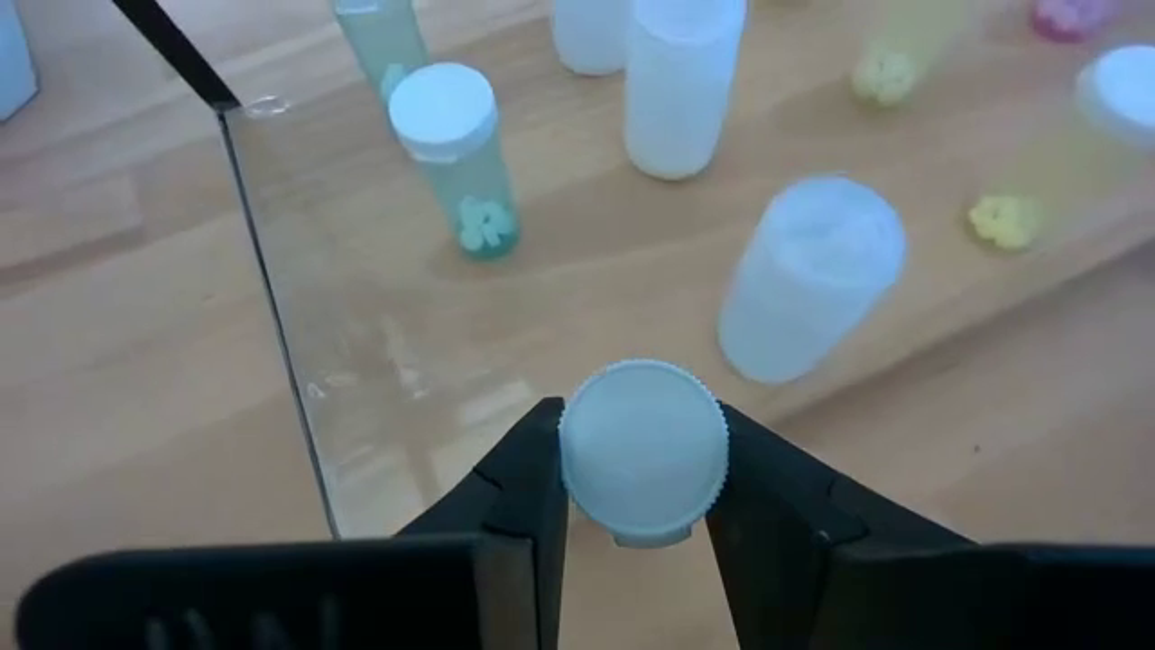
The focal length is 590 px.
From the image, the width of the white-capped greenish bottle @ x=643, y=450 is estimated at 3 centimetres.
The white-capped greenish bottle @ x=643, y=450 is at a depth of 9 centimetres.
